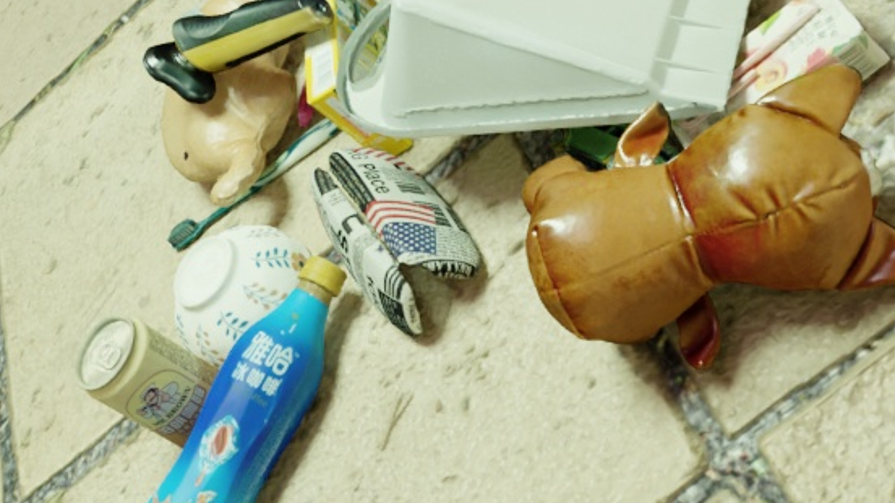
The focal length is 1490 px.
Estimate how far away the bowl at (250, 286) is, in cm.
106.6
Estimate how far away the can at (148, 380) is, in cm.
100.6
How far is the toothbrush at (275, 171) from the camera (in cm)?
115.7
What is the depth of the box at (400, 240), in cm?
100.0
